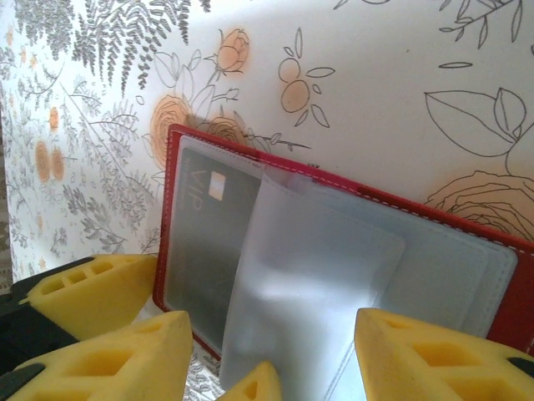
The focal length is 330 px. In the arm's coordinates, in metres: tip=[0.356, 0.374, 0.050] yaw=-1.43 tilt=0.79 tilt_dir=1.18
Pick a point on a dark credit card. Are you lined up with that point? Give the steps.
Dark credit card: pixel (200, 234)
Spot straight below the gripper: (320, 298)
Error right in the image ≈ -0.071 m
Error up in the image ≈ 0.015 m
Image right, in the arm's axes = (cos(yaw), sin(yaw)) = (cos(-1.43), sin(-1.43)) = (0.140, -0.990)
Image up, in the arm's axes = (-sin(yaw), cos(yaw)) = (0.990, 0.140)
Move = error right · image right + error up · image up = -0.071 · (0.140, -0.990) + 0.015 · (0.990, 0.140) = (0.005, 0.072) m
Target = tip + move = (0.356, 0.374) + (0.005, 0.072) = (0.361, 0.446) m
Length of the move = √(0.005² + 0.072²) = 0.072 m
Lined up (within 0.02 m)? 0.072 ≥ 0.02, so no
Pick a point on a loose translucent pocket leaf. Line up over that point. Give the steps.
Loose translucent pocket leaf: pixel (317, 276)
Spot straight below the gripper: (320, 298)
Error right in the image ≈ -0.001 m
Error up in the image ≈ 0.008 m
Image right, in the arm's axes = (cos(yaw), sin(yaw)) = (cos(-1.43), sin(-1.43)) = (0.140, -0.990)
Image up, in the arm's axes = (-sin(yaw), cos(yaw)) = (0.990, 0.140)
Move = error right · image right + error up · image up = -0.001 · (0.140, -0.990) + 0.008 · (0.990, 0.140) = (0.008, 0.002) m
Target = tip + move = (0.356, 0.374) + (0.008, 0.002) = (0.364, 0.376) m
Length of the move = √(0.008² + 0.002²) = 0.008 m
Lined up before moving (within 0.02 m)? 0.008 < 0.02, so yes
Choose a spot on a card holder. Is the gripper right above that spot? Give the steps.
Card holder: pixel (171, 217)
Spot straight below the gripper: (320, 298)
Error right in the image ≈ -0.095 m
Error up in the image ≈ 0.022 m
Image right, in the arm's axes = (cos(yaw), sin(yaw)) = (cos(-1.43), sin(-1.43)) = (0.140, -0.990)
Image up, in the arm's axes = (-sin(yaw), cos(yaw)) = (0.990, 0.140)
Move = error right · image right + error up · image up = -0.095 · (0.140, -0.990) + 0.022 · (0.990, 0.140) = (0.008, 0.097) m
Target = tip + move = (0.356, 0.374) + (0.008, 0.097) = (0.364, 0.471) m
Length of the move = √(0.008² + 0.097²) = 0.097 m
Lined up (within 0.02 m)? 0.097 ≥ 0.02, so no
